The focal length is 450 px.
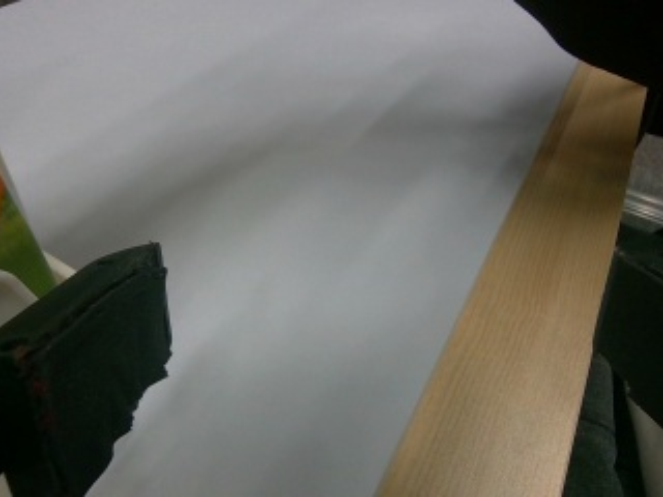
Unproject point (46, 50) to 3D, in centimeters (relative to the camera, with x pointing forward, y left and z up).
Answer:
(36.8, 23.2, 16.1)

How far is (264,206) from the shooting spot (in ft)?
0.775

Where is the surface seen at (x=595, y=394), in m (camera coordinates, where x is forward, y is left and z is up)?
(0.193, -0.116, -0.064)

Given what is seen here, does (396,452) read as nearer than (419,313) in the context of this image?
Yes

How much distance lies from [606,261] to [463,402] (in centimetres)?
11.9

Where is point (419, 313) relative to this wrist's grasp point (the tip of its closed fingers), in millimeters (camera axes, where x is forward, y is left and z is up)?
(77, -26, -20)

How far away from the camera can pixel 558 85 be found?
1.058ft

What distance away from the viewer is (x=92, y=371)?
6.7cm

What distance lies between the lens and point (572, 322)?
20.8cm

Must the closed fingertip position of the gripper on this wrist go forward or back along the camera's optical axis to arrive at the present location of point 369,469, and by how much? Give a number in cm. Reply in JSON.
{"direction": "forward", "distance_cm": 3.4}

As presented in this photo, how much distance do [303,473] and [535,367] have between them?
0.359ft

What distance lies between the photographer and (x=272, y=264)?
209 mm

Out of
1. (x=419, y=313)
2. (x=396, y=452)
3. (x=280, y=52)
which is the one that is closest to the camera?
(x=396, y=452)

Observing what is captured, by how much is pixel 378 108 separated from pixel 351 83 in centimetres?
3.9

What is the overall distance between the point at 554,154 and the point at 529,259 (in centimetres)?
10.3

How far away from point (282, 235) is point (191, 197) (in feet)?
0.190

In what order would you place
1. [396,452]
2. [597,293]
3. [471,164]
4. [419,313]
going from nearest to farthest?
[396,452]
[419,313]
[597,293]
[471,164]

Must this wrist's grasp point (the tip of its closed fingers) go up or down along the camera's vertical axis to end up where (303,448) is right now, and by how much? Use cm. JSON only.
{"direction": "down", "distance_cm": 6.0}

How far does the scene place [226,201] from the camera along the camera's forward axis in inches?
9.37

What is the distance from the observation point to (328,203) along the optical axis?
0.777 feet

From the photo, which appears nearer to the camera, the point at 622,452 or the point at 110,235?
the point at 622,452

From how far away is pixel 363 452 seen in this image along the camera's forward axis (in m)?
0.151

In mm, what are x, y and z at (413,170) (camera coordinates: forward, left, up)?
(256, -47, 44)

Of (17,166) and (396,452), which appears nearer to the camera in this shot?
(396,452)

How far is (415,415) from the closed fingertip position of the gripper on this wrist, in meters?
0.075

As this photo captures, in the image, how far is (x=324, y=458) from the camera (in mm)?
150

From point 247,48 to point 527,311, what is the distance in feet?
0.966
